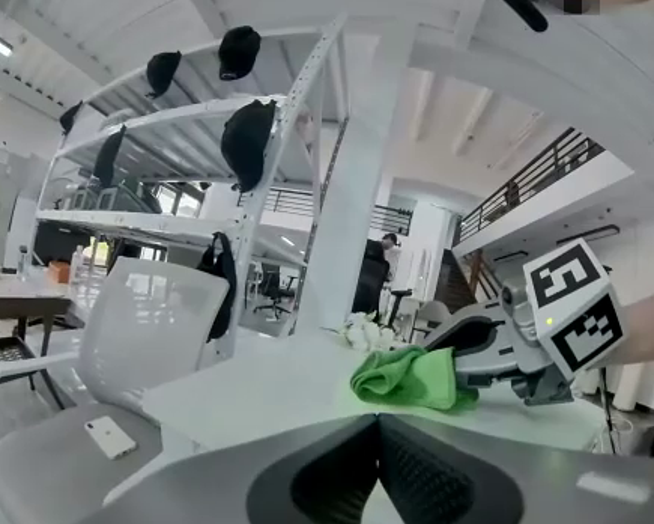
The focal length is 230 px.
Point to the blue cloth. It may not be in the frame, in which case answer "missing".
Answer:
missing
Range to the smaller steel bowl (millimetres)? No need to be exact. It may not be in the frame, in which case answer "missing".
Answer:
missing
